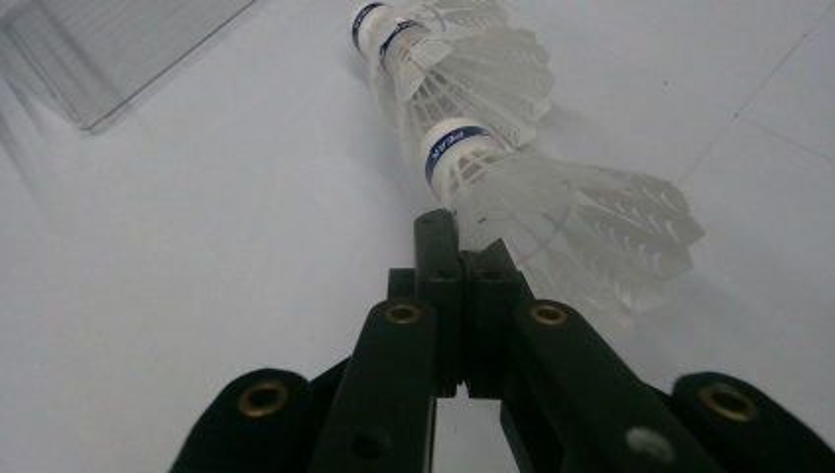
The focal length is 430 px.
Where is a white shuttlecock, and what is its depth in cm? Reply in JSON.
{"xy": [595, 225], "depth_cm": 11.5}
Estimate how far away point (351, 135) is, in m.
0.201
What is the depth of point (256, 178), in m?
0.200
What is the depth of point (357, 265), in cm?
17.4
